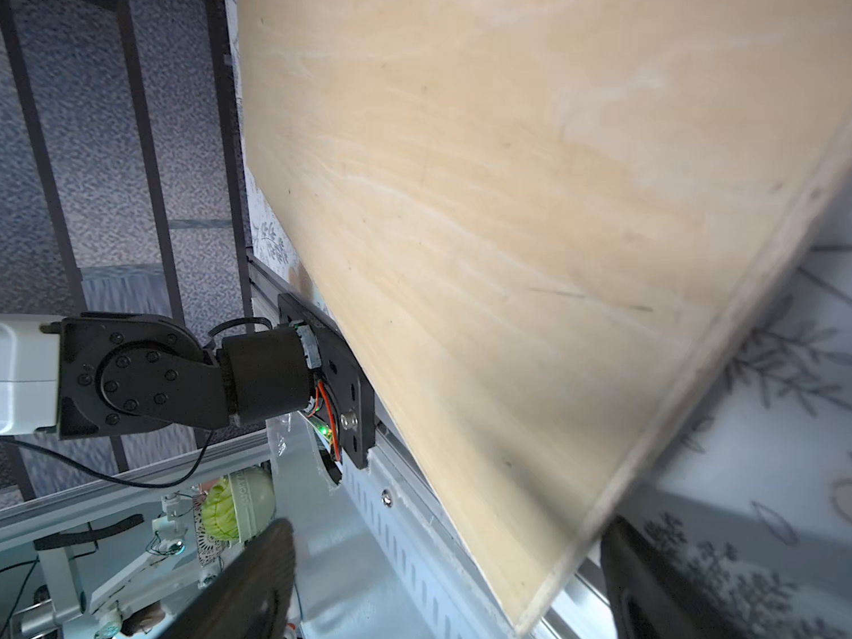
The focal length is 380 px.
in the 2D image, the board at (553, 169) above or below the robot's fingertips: Above
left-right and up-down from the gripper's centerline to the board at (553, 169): Right: 2 cm and up: 8 cm
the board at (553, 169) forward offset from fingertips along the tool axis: 3 cm
